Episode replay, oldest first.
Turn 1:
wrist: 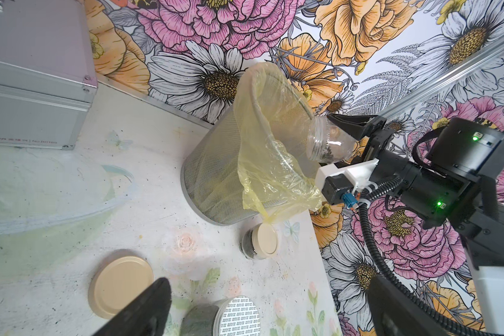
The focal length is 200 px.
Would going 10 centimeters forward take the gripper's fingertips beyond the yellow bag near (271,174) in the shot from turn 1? no
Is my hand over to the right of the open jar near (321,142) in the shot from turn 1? no
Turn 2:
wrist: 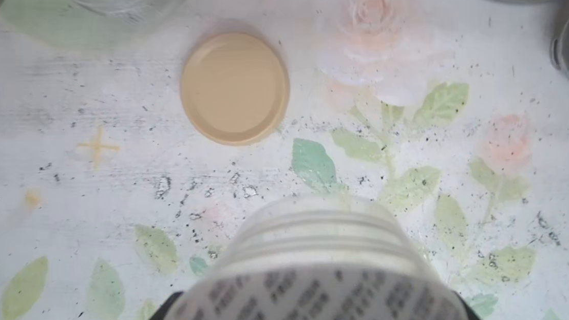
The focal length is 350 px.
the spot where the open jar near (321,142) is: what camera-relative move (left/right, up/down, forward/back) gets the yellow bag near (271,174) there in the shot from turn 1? 9.1 centimeters right / 5.3 centimeters up / 4.9 centimeters forward
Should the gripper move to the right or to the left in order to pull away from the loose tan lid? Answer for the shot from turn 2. right
